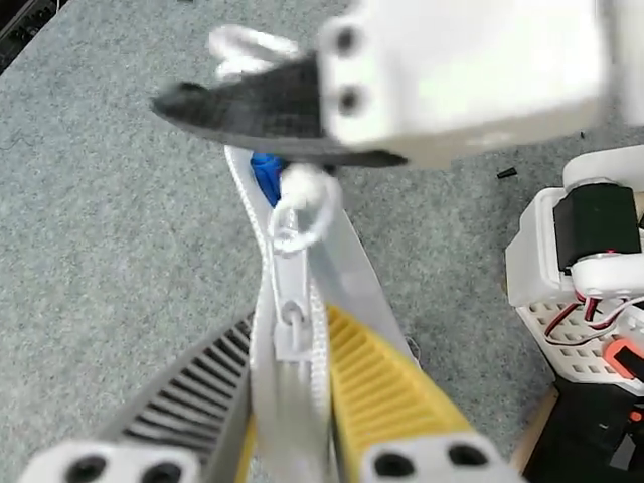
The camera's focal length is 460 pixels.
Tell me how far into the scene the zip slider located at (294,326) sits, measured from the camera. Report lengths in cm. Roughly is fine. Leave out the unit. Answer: 11
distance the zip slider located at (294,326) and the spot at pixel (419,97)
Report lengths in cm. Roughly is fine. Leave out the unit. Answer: 6
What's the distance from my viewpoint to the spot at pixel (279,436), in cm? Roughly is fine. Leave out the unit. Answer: 10
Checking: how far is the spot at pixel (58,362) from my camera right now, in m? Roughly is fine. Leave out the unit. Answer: 0.34
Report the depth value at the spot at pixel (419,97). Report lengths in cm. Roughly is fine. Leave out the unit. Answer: 9
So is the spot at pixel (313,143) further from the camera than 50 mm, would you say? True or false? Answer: true
